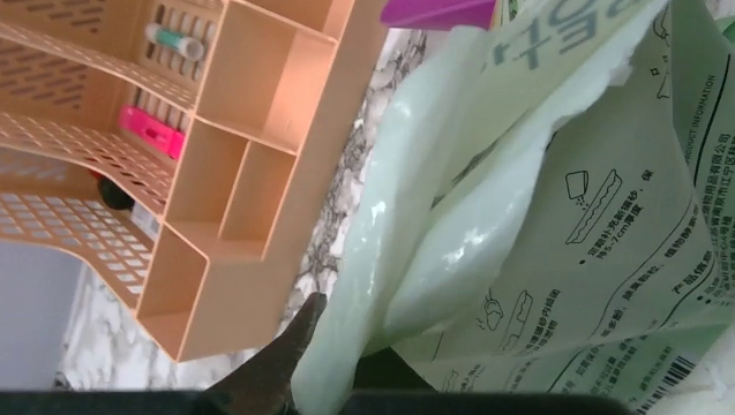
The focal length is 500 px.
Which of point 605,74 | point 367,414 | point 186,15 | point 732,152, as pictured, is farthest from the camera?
point 186,15

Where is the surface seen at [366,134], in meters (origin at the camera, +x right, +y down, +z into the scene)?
(-0.001, -0.053, 0.368)

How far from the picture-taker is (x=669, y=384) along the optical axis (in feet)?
0.663

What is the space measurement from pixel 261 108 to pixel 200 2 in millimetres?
167

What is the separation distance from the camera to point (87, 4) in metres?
0.498

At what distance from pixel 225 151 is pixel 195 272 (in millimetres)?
104

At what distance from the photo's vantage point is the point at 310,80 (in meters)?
0.369

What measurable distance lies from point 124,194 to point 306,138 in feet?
0.875

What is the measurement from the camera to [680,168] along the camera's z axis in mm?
147

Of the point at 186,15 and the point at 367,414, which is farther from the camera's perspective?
the point at 186,15

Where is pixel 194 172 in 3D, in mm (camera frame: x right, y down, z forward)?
(-125, -25, 361)

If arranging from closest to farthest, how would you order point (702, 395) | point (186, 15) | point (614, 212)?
point (614, 212) < point (702, 395) < point (186, 15)

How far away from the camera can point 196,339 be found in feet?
1.126

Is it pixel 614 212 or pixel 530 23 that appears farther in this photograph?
pixel 614 212

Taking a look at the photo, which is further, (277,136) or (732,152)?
(277,136)

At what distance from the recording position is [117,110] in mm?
553

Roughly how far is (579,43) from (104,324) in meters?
0.626

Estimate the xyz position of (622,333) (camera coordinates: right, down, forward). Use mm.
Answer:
(89, 44, 172)

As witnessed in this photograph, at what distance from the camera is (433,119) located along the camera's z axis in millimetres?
81

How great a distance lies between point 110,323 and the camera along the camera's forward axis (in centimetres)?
57.0

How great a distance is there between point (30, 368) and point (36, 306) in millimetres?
101

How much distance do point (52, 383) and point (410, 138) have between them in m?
0.793

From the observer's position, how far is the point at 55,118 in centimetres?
51.5
